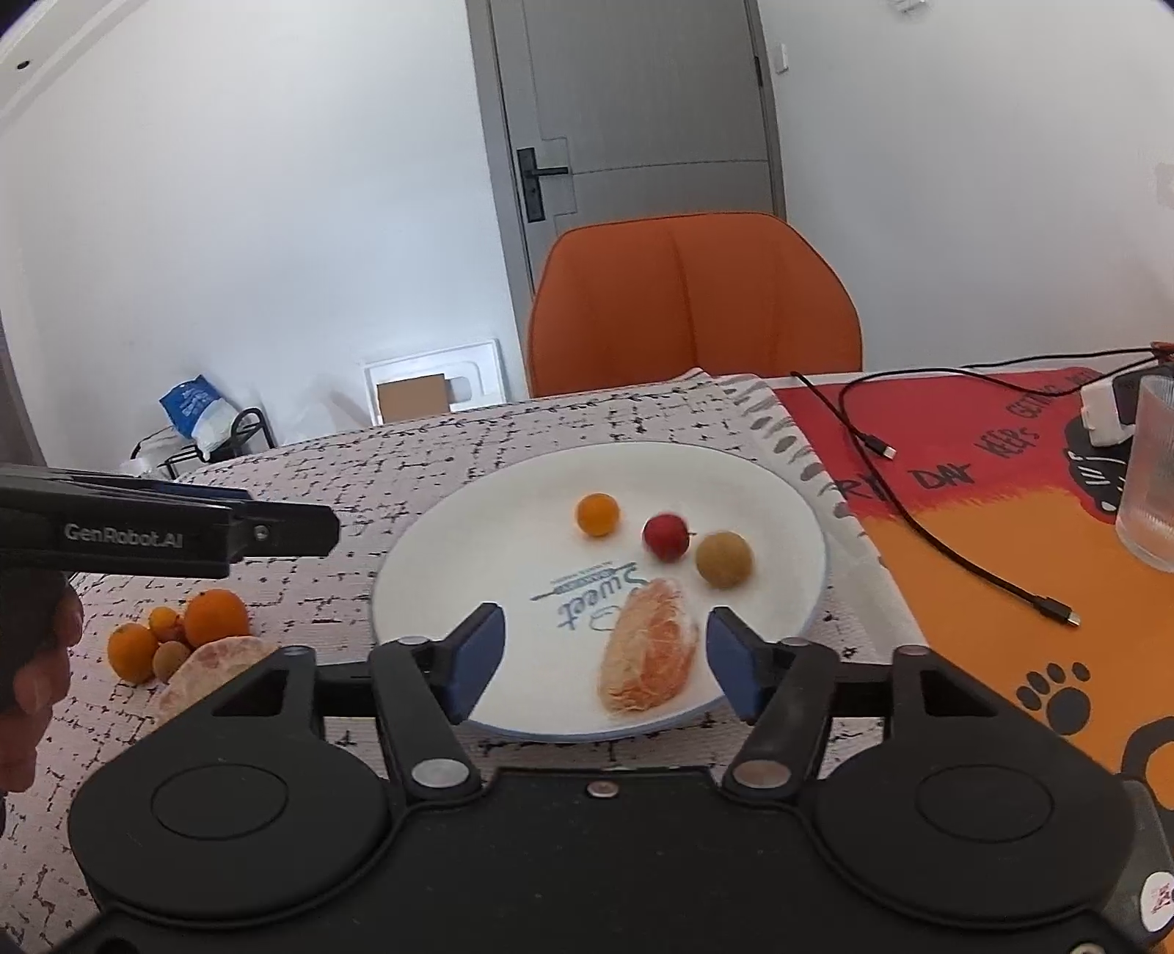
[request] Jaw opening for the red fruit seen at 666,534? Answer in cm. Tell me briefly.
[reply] Probably around 2.4 centimetres.
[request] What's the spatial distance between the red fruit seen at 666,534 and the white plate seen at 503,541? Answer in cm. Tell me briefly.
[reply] Roughly 9.2 centimetres.
